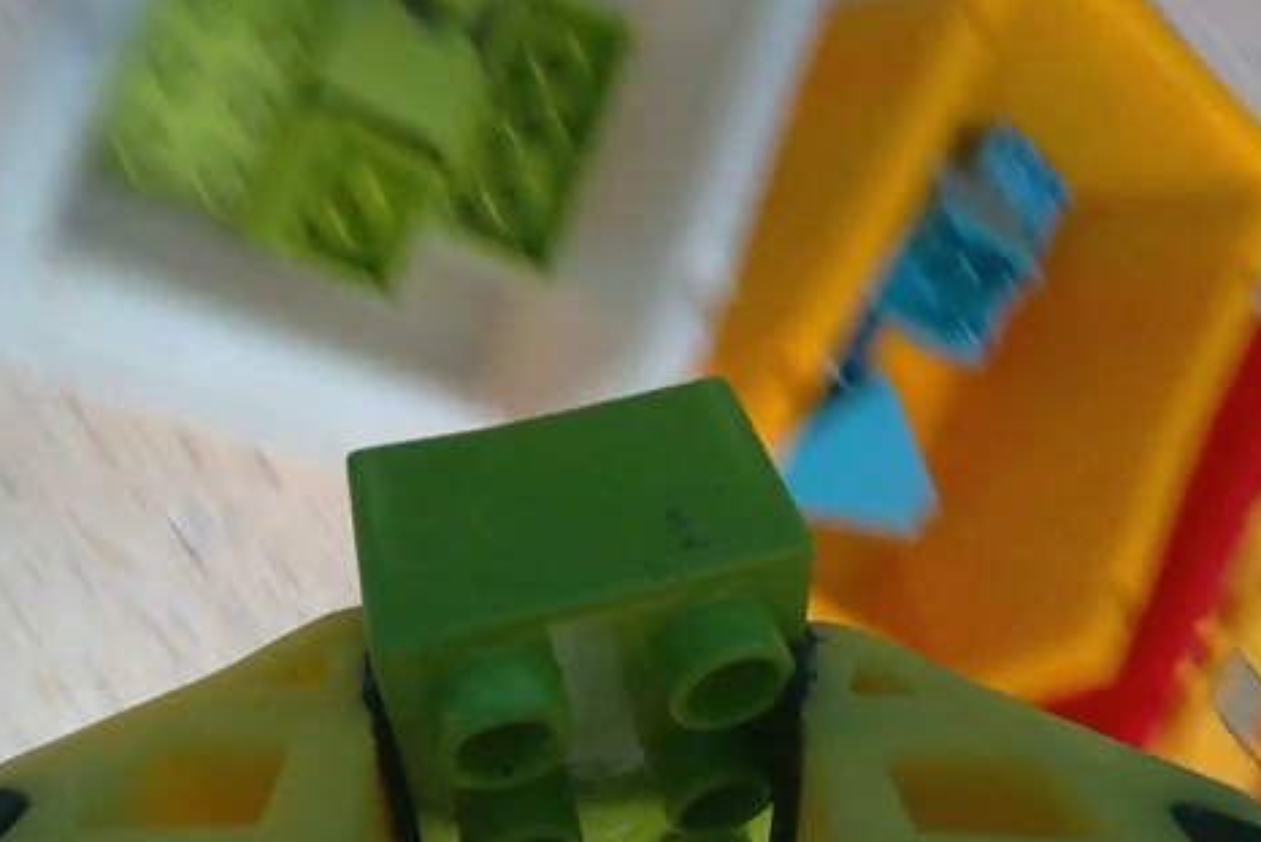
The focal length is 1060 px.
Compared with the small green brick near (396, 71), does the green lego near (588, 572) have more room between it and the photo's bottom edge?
no
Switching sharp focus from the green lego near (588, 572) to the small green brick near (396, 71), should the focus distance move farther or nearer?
farther
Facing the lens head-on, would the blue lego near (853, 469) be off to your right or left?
left
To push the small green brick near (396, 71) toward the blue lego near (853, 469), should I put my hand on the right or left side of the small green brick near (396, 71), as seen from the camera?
left
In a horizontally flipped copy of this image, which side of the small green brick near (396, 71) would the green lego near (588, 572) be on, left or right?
left
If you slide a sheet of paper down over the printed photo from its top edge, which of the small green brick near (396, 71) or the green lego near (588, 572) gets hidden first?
the small green brick
